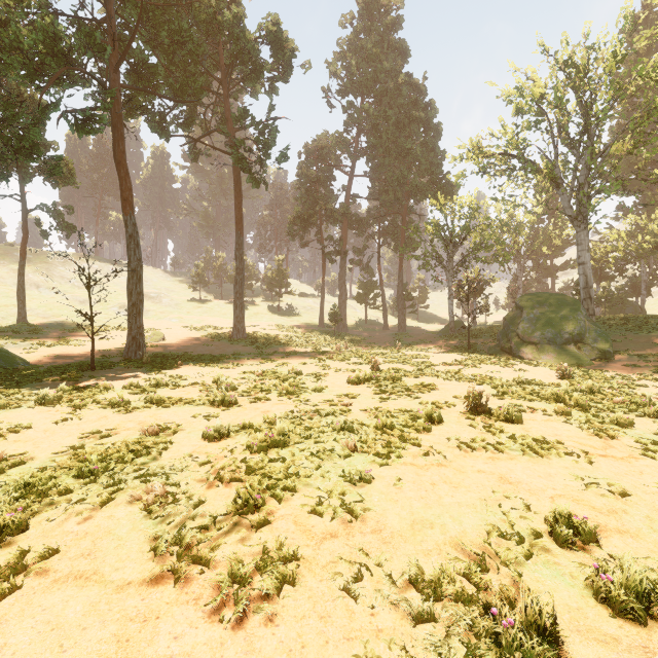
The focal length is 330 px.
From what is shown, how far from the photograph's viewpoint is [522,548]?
3.93 meters

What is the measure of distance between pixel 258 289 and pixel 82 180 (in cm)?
4657

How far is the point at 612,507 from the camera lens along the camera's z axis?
4906 millimetres

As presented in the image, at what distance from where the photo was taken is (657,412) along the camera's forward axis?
9.76m

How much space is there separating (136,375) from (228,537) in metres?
12.3

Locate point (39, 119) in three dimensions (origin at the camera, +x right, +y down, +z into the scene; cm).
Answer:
(-1608, -1163, 1828)

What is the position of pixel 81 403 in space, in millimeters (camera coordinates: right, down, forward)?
(-7193, 2168, 9570)

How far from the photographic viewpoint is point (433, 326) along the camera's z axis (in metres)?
54.1

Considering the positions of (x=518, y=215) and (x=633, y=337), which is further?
(x=518, y=215)

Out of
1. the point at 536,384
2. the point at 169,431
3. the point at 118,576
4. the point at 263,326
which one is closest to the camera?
the point at 118,576

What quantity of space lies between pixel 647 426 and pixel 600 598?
786 cm

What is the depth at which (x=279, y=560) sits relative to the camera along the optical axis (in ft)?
12.1

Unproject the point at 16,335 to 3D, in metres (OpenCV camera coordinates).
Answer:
(-24.19, 0.52, 25.50)

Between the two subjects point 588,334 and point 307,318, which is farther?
point 307,318

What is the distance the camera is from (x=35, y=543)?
402 cm

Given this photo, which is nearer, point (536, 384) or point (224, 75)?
point (536, 384)

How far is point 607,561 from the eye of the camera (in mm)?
3828

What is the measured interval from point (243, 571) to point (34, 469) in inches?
194

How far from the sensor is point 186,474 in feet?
18.7

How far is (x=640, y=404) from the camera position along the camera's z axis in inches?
413

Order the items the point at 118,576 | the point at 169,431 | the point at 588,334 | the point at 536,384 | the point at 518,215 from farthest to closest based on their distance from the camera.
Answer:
1. the point at 518,215
2. the point at 588,334
3. the point at 536,384
4. the point at 169,431
5. the point at 118,576

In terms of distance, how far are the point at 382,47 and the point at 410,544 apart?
169ft

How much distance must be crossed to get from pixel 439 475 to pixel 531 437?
312 cm
